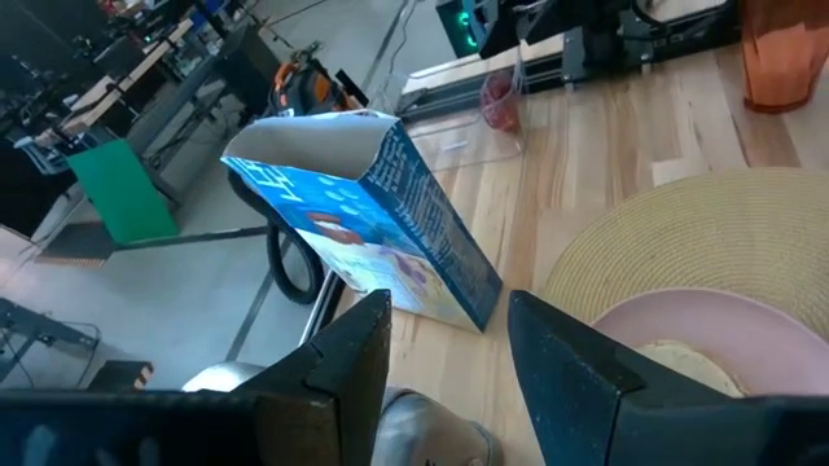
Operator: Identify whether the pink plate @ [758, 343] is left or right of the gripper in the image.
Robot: Right
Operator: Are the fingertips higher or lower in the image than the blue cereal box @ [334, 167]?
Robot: Lower
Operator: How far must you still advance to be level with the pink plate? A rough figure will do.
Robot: Around 19 cm
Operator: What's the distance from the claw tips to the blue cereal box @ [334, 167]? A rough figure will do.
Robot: Around 24 cm
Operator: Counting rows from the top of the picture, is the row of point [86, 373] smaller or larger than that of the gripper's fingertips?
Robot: Larger
